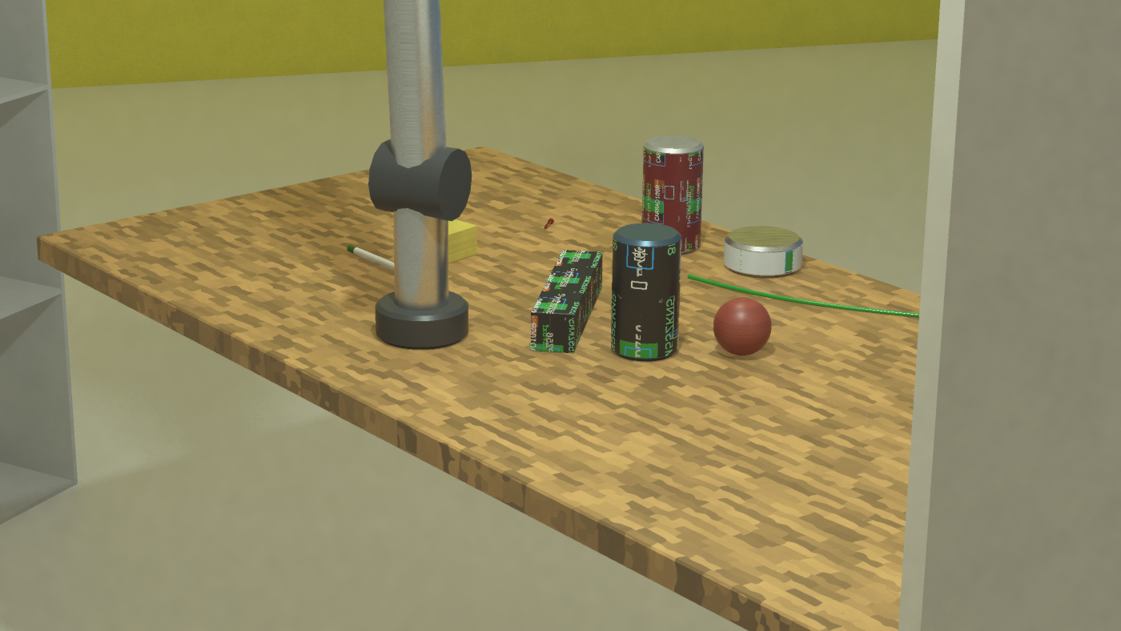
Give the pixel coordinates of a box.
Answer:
(566,302)

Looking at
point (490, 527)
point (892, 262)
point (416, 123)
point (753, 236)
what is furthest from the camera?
point (892, 262)

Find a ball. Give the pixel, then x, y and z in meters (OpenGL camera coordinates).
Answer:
(742,326), at (0.175, -0.010, -2.163)

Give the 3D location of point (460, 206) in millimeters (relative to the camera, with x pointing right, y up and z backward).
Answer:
(-97, 106, -2192)

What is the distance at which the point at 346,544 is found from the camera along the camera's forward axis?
3.217 meters

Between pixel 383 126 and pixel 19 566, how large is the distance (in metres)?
2.443

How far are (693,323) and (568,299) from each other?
14.1cm

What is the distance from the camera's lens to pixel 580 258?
234.8 centimetres

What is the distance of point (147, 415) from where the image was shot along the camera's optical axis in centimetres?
366.7

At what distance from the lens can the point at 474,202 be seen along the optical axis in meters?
2.679

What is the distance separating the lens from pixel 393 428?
2042 mm

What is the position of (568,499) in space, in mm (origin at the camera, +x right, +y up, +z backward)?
(6, -153, -1870)

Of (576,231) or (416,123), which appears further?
(576,231)

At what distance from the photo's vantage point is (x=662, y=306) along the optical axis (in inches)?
84.97

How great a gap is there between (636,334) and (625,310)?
25 mm

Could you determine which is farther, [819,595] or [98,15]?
[98,15]

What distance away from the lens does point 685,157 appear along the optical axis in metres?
2.453

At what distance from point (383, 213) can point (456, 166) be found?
475mm

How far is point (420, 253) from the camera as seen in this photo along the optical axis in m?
2.185
